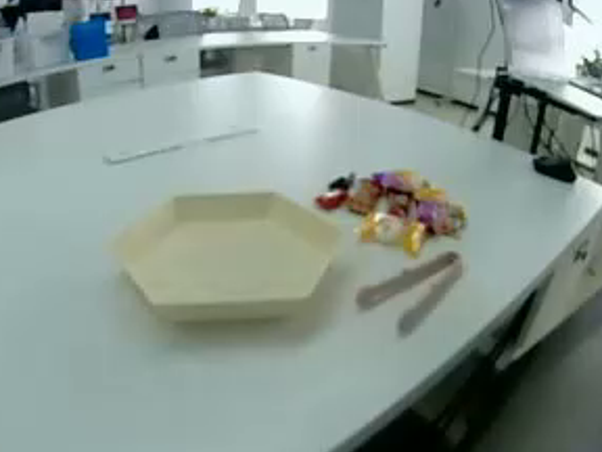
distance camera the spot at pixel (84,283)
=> In this image, the depth of the spot at pixel (84,283) is roughly 37.9 centimetres.
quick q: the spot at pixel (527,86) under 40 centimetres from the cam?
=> No
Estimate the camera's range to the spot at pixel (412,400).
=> Along the camera's viewing axis, the spot at pixel (412,400) is 29.7 centimetres out.
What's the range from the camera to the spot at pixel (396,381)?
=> From the viewpoint of this photo, the spot at pixel (396,381) is 29.8 centimetres away.
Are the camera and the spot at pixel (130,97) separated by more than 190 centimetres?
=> No
